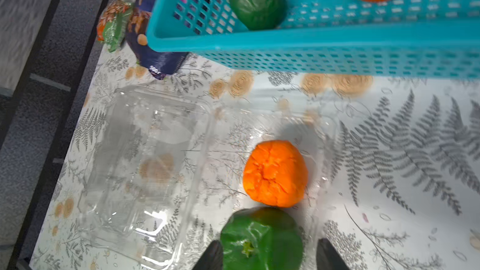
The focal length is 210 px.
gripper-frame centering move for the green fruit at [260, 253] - 0.005 m to the left, 0.064 m down
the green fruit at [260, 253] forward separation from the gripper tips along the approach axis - 0.044 m
